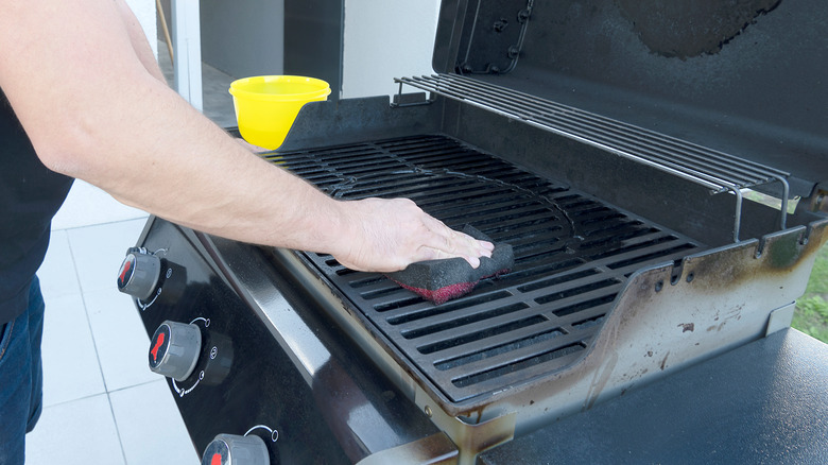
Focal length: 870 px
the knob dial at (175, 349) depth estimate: 893 mm
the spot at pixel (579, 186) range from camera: 1108 mm
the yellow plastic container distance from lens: 1514 mm
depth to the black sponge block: 821 mm
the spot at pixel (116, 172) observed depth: 700 mm
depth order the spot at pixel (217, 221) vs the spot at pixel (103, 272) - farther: The spot at pixel (103, 272)
